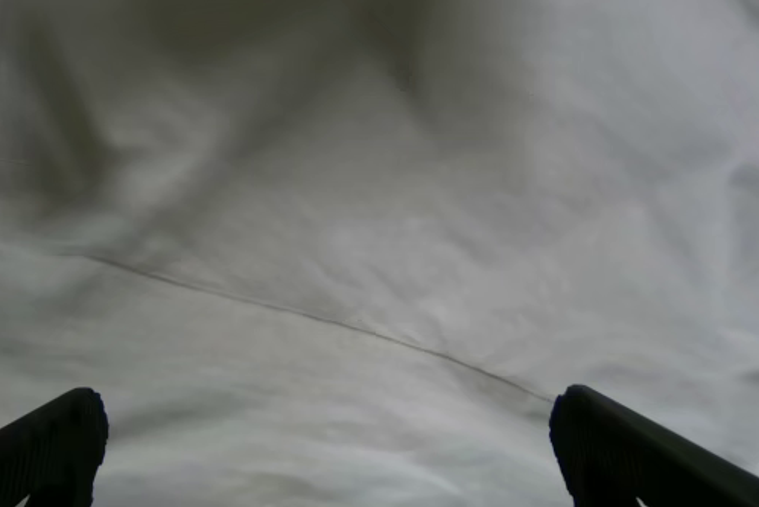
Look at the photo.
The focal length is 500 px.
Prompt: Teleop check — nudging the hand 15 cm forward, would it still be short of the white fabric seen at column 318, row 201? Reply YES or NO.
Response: NO

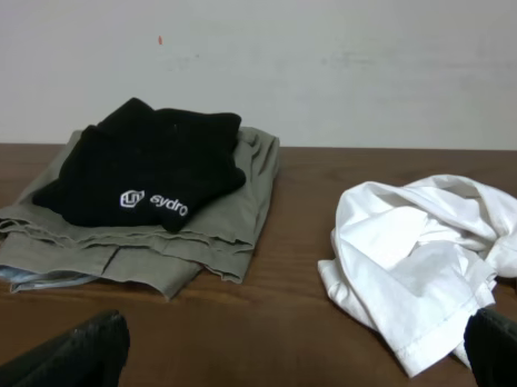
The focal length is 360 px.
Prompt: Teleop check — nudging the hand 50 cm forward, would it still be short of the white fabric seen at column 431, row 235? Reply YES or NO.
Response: NO

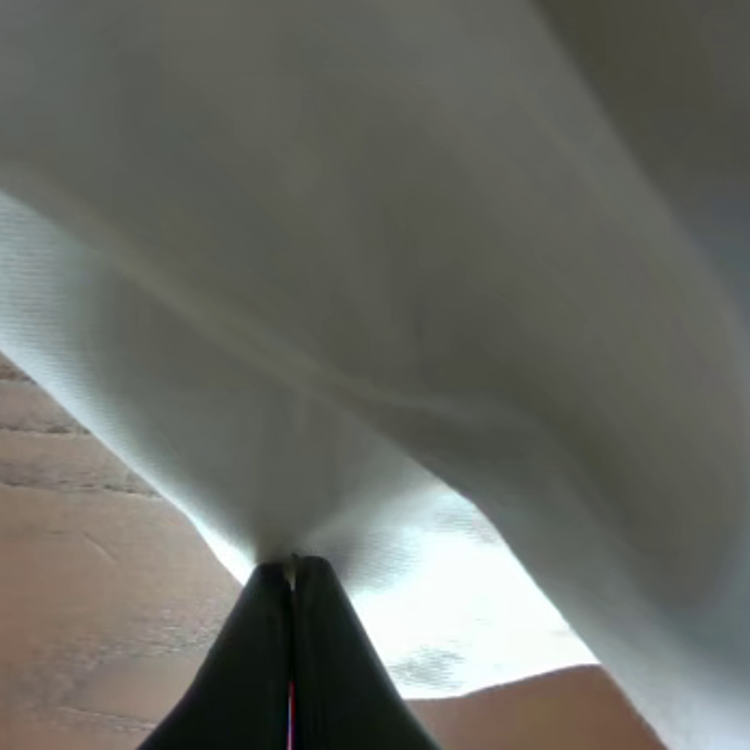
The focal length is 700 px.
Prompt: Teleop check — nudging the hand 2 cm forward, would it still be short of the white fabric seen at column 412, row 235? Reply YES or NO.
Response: NO

